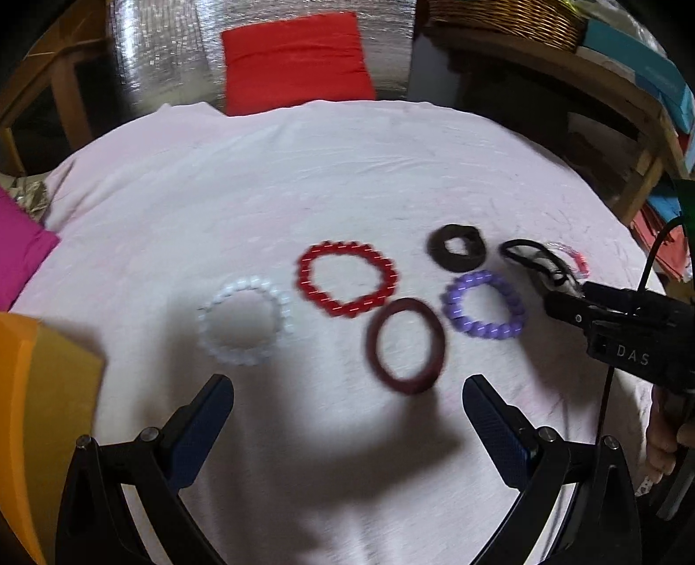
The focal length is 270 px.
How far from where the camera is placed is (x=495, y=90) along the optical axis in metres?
0.687

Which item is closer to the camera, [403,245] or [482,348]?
[482,348]

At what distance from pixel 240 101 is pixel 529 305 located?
0.721 meters

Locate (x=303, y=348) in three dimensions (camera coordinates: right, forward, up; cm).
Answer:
(-2.5, 14.9, -3.7)

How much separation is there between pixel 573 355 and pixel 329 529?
19.3 centimetres

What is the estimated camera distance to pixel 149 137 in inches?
14.22

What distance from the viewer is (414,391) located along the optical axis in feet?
0.432

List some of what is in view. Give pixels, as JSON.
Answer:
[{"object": "red cushion", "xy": [298, 60]}, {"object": "wicker basket", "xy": [505, 19]}, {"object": "purple bead bracelet", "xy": [483, 304]}, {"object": "white bead bracelet", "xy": [244, 320]}, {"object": "orange box", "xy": [34, 393]}, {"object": "dark brown ring", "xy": [456, 246]}]

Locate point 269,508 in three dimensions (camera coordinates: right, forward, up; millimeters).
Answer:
(-38, 93, -109)

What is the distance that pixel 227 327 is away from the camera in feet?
0.518

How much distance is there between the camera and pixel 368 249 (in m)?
0.190

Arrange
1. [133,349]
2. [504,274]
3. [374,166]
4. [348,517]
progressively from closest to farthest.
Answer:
[348,517] < [133,349] < [504,274] < [374,166]

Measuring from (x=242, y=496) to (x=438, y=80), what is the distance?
3.910 ft

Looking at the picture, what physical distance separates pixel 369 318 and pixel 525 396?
0.110 m

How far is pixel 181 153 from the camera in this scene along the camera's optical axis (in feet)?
1.211

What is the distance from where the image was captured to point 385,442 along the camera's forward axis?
4.55 inches

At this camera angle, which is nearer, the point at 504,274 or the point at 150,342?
the point at 150,342

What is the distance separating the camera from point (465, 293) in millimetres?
172
